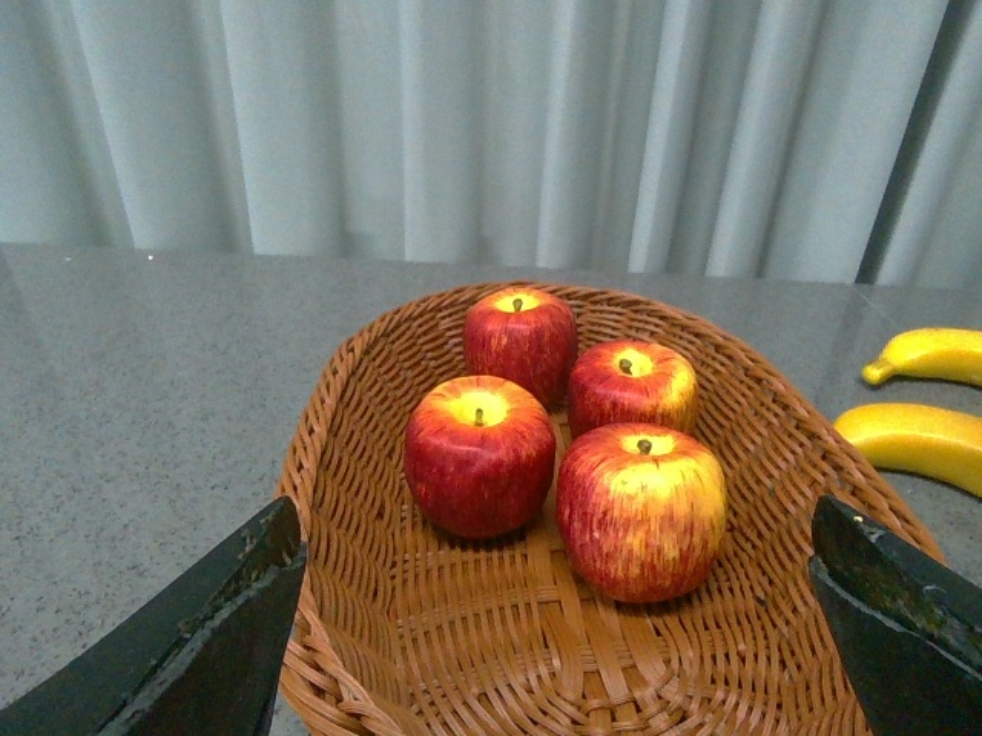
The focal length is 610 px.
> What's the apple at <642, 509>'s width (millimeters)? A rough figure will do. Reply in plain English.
To grasp the apple at <642, 509>, the gripper must open about 65 millimeters.
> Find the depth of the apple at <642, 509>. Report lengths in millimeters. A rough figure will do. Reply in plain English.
The estimated depth of the apple at <642, 509> from the camera is 223 millimeters.
